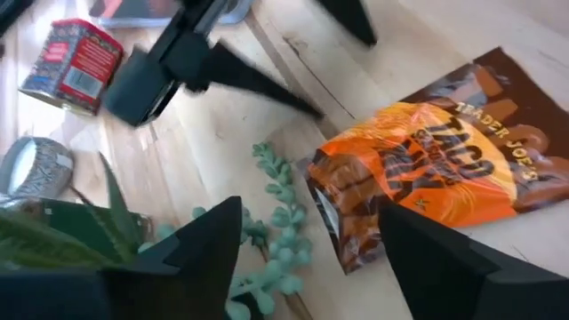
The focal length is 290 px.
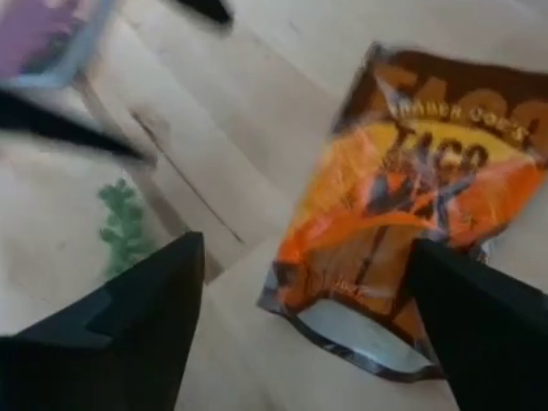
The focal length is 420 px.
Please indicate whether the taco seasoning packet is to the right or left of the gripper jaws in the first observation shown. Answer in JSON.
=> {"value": "right"}
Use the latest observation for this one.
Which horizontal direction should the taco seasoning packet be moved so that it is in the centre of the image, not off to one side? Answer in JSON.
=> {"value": "left"}
